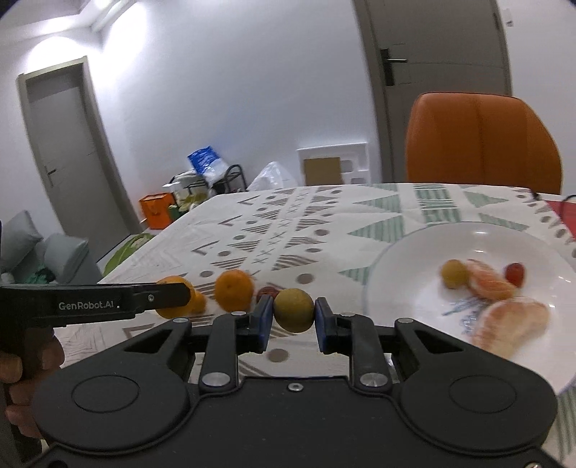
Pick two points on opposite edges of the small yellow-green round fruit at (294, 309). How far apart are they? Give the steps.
Physical size ≈ 2.2 cm
Opposite edges: (294, 288), (294, 333)
Size in the image = 333 - 288 = 45 px
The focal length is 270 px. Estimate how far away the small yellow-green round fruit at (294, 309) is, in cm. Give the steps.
Distance from the camera = focal length · physical size / size in the image = 270 · 2.2 / 45 = 13.2 cm
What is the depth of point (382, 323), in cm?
18.1
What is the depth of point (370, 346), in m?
0.073
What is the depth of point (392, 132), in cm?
144.9
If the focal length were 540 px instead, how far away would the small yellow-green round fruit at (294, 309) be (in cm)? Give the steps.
Distance from the camera = focal length · physical size / size in the image = 540 · 2.2 / 45 = 26.4 cm
